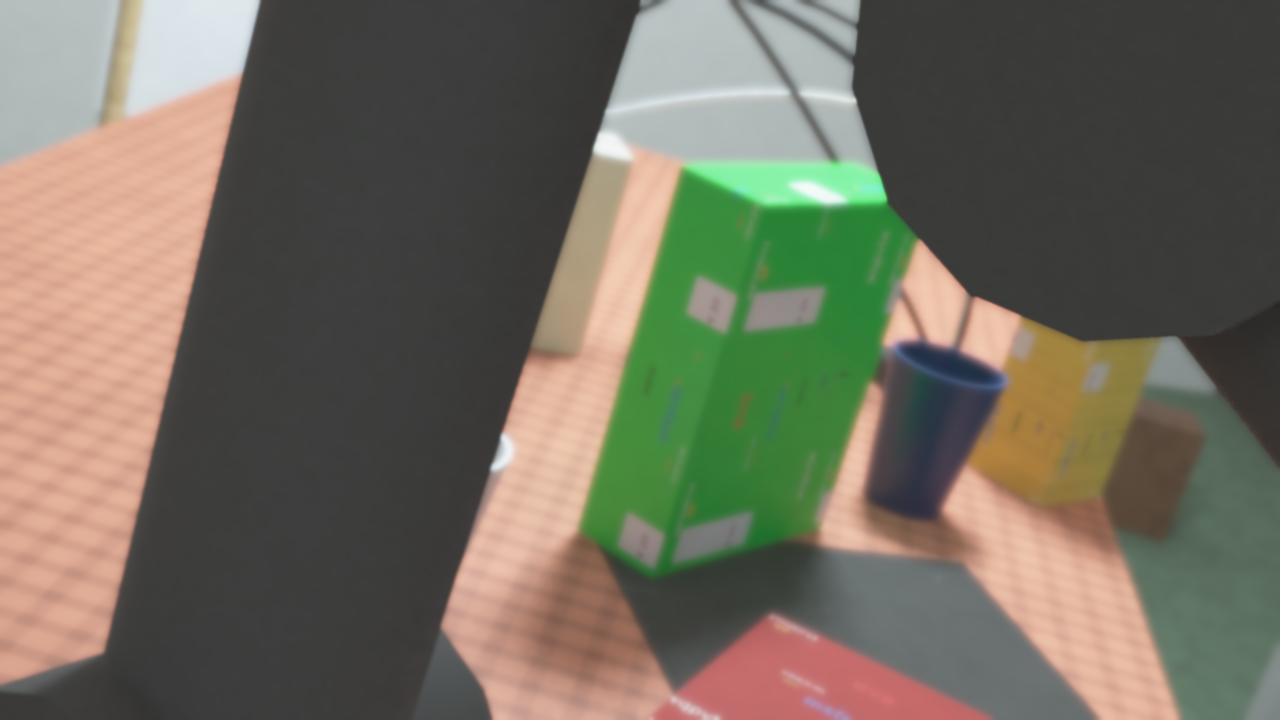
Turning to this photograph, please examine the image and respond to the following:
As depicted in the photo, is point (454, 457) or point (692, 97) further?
point (692, 97)

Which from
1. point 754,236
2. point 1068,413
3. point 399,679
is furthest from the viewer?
point 1068,413

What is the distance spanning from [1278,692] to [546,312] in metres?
1.903

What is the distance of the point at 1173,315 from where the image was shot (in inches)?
9.59

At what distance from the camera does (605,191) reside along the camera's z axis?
1.170 m

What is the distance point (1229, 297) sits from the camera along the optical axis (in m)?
0.239

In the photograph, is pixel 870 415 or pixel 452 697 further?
pixel 870 415

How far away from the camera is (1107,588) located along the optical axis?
1.076 m

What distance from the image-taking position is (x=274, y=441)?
1.011ft

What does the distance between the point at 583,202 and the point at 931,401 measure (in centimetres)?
27.9

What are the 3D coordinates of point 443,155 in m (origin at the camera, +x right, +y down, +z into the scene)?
(-0.033, -0.035, 0.288)

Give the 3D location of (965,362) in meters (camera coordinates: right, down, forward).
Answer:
(0.214, 0.002, 1.119)

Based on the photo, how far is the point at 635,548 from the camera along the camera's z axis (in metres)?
0.920

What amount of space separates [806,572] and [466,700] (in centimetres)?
60.9

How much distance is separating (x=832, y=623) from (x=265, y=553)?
2.105ft

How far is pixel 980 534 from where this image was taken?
3.623 feet

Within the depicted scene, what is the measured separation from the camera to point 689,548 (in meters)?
0.932
